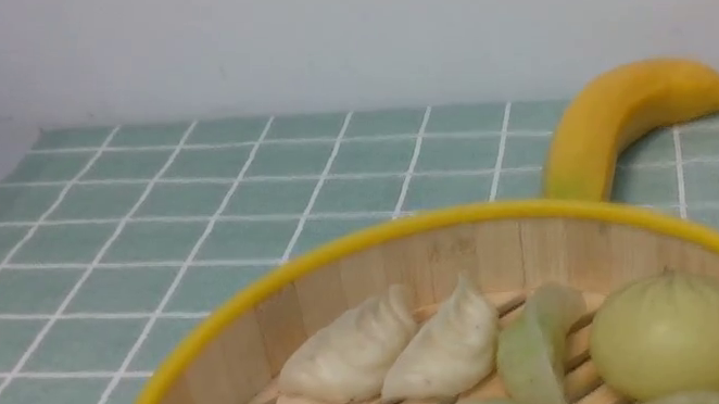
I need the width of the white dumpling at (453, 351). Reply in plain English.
Close to 28 mm.
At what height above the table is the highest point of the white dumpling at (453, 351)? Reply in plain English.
It reaches 32 mm.
